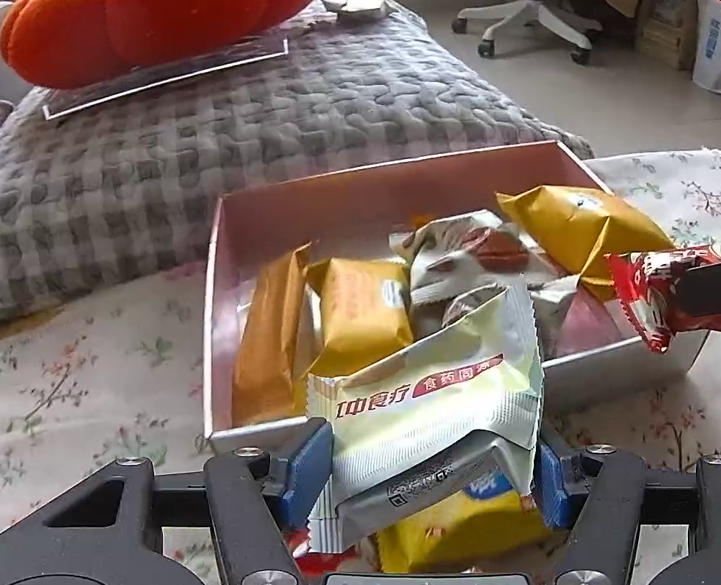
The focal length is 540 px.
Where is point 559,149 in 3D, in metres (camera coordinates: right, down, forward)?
(0.145, -0.107, 0.370)

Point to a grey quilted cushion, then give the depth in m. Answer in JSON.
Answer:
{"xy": [255, 103], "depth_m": 0.403}

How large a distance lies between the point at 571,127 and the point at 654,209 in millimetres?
966

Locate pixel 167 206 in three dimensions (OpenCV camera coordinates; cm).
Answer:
(-13.9, -6.1, 36.7)

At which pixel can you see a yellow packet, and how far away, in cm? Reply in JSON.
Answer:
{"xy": [464, 528], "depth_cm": 19.9}

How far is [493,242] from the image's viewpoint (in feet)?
0.87

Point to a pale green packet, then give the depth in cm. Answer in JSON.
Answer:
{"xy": [435, 406], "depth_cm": 13.6}

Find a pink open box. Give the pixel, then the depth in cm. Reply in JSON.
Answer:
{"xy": [370, 190], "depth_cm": 37.4}

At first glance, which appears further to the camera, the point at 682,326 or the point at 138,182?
the point at 138,182

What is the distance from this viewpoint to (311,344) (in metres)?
0.26

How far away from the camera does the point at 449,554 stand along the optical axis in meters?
0.20

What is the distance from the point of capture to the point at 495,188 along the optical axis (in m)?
0.39

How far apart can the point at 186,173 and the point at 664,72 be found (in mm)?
1780

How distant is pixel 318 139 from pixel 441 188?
97 millimetres

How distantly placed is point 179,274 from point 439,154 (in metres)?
0.21

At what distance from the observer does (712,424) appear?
235mm

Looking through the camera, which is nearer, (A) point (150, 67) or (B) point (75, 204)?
(B) point (75, 204)

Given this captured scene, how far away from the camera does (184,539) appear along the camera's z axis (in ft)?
0.75

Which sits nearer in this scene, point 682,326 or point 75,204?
point 682,326

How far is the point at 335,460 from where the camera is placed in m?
0.14

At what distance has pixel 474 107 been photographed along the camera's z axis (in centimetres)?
40.9
